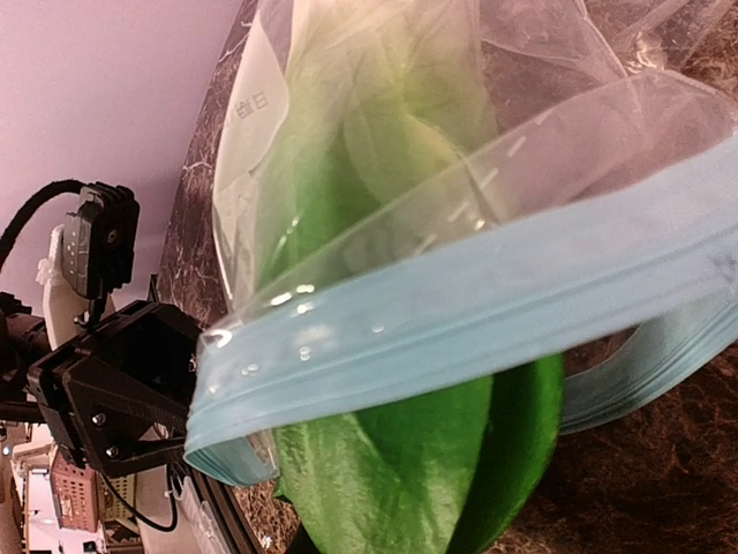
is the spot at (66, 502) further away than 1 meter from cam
No
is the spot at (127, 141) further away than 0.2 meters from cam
Yes
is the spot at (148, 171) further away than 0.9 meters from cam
No
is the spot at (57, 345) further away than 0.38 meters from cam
No
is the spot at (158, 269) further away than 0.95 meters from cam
No
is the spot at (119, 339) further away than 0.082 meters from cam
Yes
